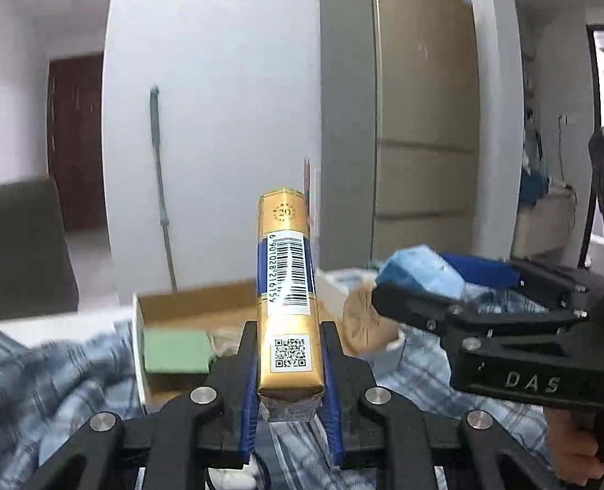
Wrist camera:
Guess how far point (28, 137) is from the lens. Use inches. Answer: 97.7 in
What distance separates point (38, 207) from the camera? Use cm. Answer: 73.9 cm
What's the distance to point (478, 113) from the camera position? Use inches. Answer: 46.3 in
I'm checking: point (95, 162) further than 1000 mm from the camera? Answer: yes
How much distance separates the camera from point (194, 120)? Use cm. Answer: 126.8 cm
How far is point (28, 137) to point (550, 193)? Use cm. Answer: 450.5 cm
